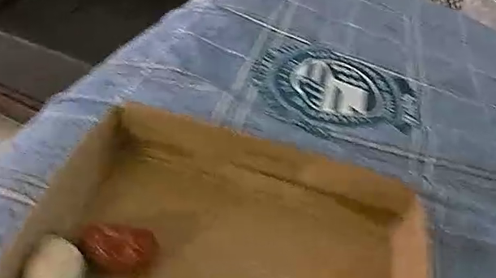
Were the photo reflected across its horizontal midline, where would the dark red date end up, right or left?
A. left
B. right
A. left
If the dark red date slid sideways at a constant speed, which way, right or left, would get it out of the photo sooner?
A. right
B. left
B. left
